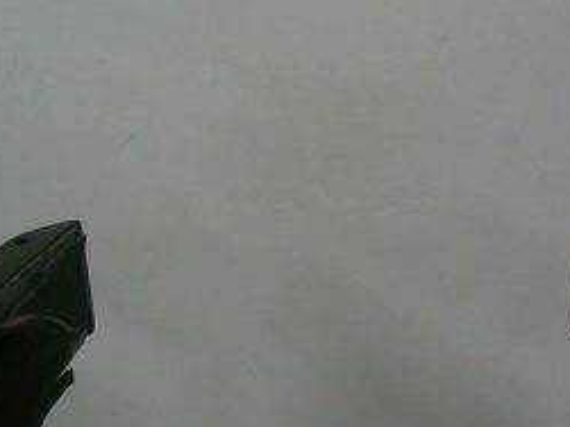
The estimated depth of point (555, 219) from the camera is 7 inches.
The z-distance from the camera to point (471, 169) is 7 inches.
From the lens, point (210, 166) is about 7 inches away.
A string stretched from point (491, 101) to point (246, 91) would measure 4 inches.
From where the picture was taken, point (491, 101) is about 7 inches away.
In camera coordinates, point (509, 67) has a depth of 8 inches.
distance from point (509, 67) to point (210, 166) is roughly 5 inches
